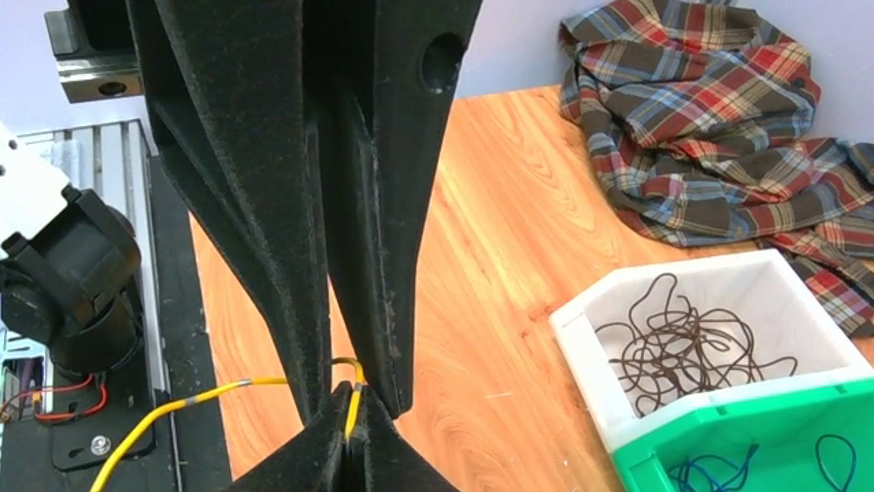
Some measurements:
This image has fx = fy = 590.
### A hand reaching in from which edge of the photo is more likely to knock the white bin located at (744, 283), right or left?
Right

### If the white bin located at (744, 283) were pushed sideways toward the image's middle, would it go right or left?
Left

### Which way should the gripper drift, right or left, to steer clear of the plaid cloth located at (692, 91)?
Left

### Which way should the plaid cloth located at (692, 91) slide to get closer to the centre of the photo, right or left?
Left

